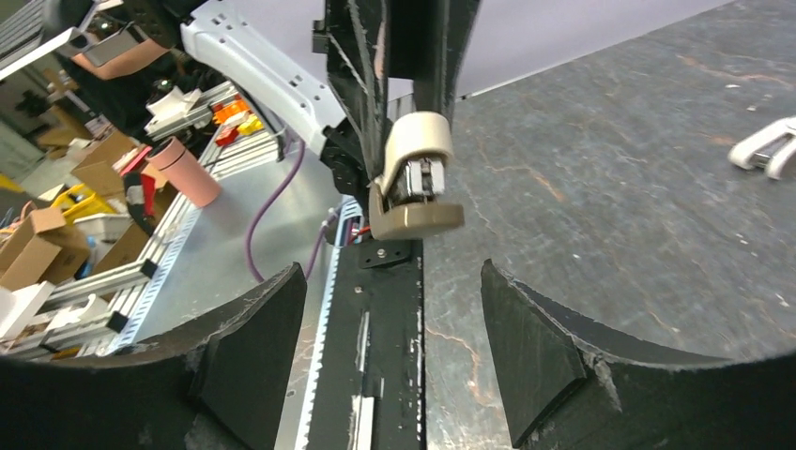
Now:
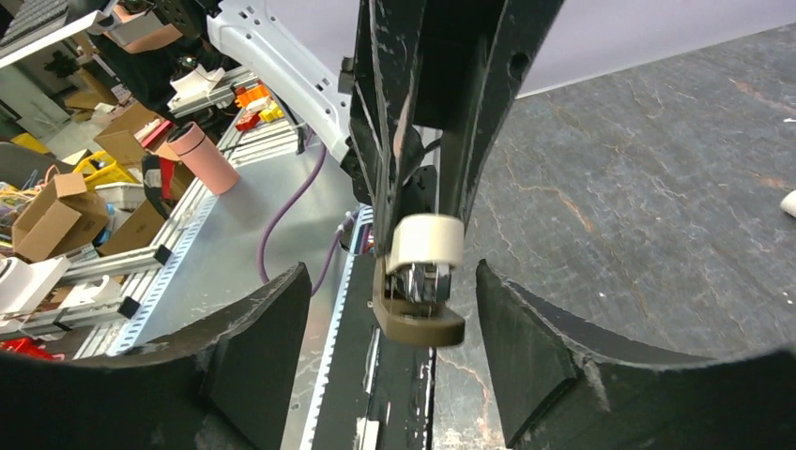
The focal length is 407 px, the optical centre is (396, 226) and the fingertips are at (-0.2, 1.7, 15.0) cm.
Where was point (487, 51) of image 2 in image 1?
out of view
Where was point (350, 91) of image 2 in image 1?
[324, 47]
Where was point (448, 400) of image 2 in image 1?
[438, 369]
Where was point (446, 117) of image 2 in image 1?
[414, 64]
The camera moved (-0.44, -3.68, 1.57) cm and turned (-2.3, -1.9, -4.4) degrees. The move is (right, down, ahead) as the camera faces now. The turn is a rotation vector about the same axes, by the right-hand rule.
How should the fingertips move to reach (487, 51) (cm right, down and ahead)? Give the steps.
Match in image 1: out of view, so can't triangulate
Depth by eye ≈ 14.8 cm
Right of the camera = (x - centre x) × depth / focal length = (487 - 396) × 14.8 / 407 = 3.3 cm
Down from the camera = (y - centre y) × depth / focal length = (51 - 226) × 14.8 / 407 = -6.4 cm
From the fingertips = (right, down, depth) - fingertips = (3.3, -6.4, 14.8) - (-0.2, 1.7, 15.0) = (3.5, -8.1, -0.2) cm
Between the fingers? no
